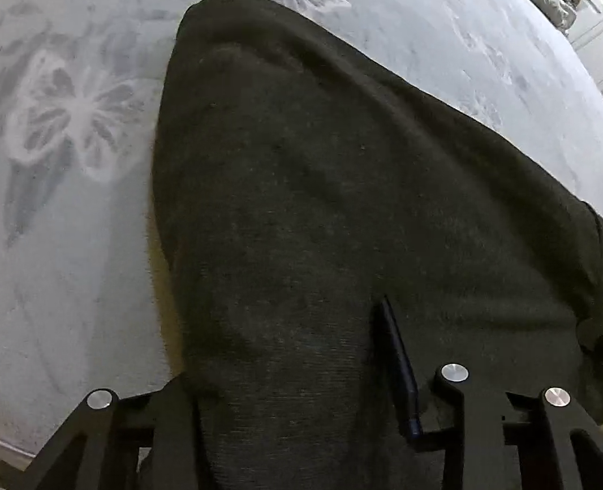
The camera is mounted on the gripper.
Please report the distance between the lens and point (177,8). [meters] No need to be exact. 0.14 m
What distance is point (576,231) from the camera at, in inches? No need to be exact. 7 in
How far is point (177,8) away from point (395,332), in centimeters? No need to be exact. 18 cm
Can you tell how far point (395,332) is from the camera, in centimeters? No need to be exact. 9 cm
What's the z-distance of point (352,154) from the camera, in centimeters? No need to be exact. 13 cm
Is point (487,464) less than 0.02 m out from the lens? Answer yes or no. no
